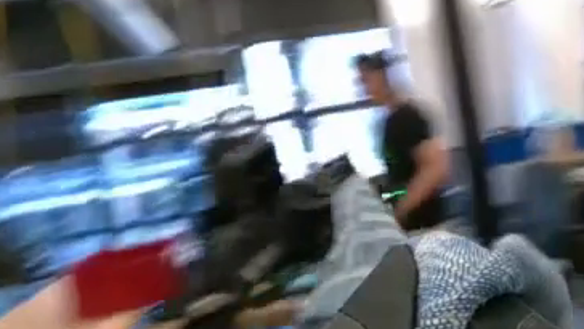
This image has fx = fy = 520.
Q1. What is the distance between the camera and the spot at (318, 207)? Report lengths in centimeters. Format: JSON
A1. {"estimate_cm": 45.3}

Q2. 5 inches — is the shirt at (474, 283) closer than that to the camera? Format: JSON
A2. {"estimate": true}

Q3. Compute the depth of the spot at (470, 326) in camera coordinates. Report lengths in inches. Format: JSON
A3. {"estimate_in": 2.7}

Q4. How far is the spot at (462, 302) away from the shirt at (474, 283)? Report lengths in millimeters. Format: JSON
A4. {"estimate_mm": 5}

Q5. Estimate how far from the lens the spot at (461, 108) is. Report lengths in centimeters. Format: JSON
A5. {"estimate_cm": 62.7}

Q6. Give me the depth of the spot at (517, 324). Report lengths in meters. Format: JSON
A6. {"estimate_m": 0.065}

